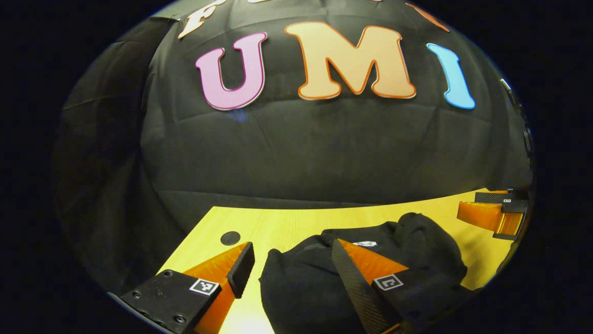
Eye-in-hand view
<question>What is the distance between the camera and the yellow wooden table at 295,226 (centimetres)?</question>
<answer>I'd say 36.0 cm.</answer>
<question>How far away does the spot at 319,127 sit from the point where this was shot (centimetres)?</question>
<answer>42.3 cm, roughly.</answer>
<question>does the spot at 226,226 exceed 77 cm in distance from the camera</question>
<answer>nope</answer>
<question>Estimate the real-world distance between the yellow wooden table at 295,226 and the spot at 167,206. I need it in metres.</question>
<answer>Around 0.689 m.</answer>
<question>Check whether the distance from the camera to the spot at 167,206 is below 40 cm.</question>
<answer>nope</answer>
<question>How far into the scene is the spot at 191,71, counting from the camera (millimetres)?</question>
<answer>The spot at 191,71 sits about 408 mm away.</answer>
